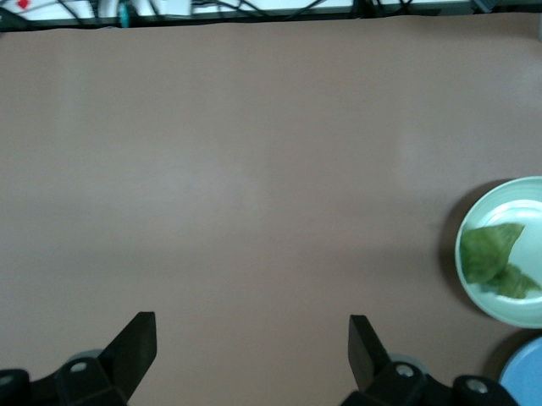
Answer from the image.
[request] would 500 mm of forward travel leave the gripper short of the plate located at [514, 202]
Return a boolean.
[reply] False
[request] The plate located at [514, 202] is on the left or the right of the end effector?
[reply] Right
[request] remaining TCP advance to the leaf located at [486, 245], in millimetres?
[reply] Approximately 244 mm
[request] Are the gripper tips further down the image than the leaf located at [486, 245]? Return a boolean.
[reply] True
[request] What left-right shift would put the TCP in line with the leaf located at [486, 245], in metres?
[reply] Right: 0.277 m
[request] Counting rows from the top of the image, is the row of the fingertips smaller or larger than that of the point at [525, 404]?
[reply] Smaller
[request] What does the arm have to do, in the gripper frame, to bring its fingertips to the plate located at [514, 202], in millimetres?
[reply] Right: 335 mm, up: 43 mm, forward: 281 mm
